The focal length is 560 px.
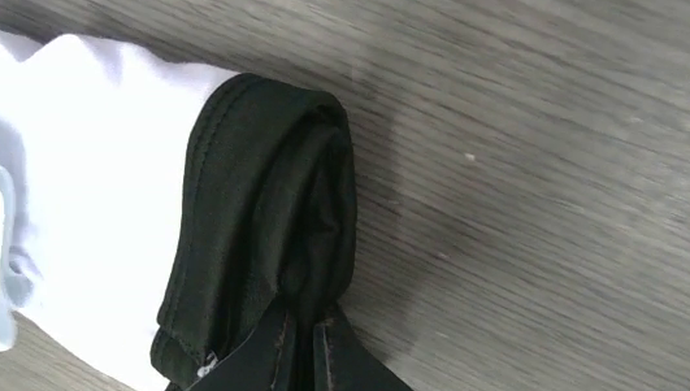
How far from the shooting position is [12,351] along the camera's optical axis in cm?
20.5

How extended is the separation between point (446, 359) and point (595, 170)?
0.062m

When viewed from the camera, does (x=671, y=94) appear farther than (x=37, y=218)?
No

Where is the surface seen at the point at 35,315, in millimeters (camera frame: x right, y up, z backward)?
(-90, -35, -156)

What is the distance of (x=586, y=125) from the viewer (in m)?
0.120

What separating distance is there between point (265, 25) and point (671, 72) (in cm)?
8.4

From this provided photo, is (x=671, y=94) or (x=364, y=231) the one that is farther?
(x=364, y=231)

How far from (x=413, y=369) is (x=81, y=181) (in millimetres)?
101

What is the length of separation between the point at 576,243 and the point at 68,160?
0.122 m

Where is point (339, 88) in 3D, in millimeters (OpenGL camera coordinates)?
(-1, 24, -132)

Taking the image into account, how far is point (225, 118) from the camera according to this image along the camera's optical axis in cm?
12.1

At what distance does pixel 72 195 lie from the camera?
0.458 feet

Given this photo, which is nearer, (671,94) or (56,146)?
(671,94)

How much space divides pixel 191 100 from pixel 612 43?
8.7 centimetres

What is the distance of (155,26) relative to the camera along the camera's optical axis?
0.139 meters

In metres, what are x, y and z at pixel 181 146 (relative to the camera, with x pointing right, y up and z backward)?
(-0.038, 0.011, -0.128)

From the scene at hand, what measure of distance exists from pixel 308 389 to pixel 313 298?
23 millimetres

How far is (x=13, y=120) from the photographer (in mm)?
136

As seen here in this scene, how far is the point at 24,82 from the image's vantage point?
0.132 metres

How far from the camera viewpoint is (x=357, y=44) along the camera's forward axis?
0.127m

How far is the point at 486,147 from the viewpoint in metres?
0.127
